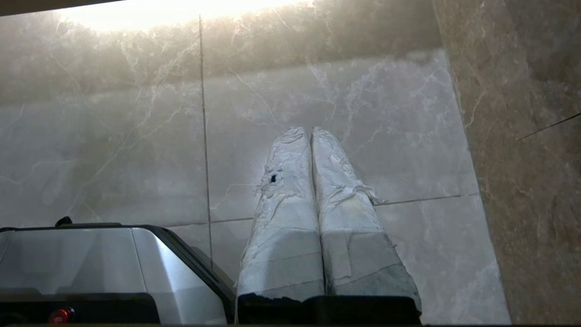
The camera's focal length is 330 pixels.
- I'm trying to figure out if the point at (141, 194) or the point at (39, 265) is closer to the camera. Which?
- the point at (39, 265)
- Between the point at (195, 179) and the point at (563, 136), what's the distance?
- 639 millimetres
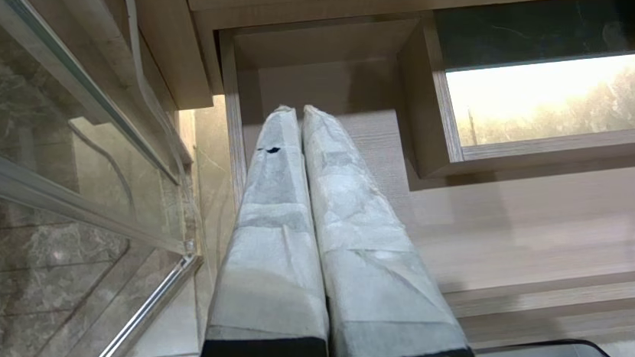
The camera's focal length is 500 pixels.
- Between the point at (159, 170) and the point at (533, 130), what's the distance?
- 542 millimetres
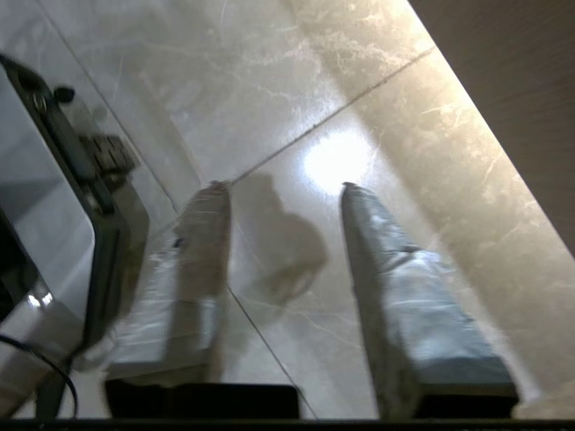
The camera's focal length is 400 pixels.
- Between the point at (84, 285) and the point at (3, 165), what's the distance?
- 163 millimetres
